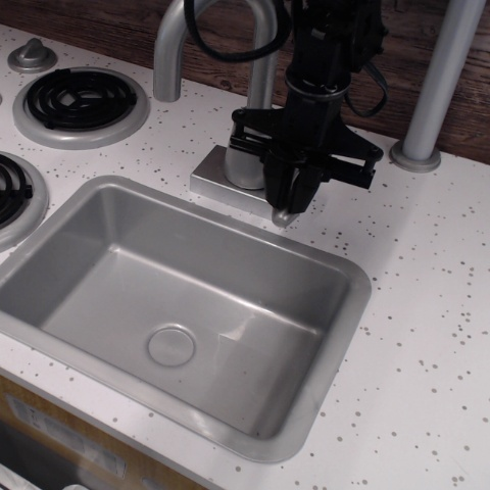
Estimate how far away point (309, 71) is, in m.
0.37
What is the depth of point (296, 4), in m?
0.35
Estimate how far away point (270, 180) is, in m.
0.44
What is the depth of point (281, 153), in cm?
42.3
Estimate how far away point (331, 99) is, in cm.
37.2
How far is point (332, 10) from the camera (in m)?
0.36
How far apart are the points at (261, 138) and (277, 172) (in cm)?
2.7
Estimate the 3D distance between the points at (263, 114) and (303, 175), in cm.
5.0
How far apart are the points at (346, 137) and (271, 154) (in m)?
0.05
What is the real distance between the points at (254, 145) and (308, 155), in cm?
3.8
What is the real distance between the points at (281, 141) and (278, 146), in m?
0.004
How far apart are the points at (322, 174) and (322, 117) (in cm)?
4.3
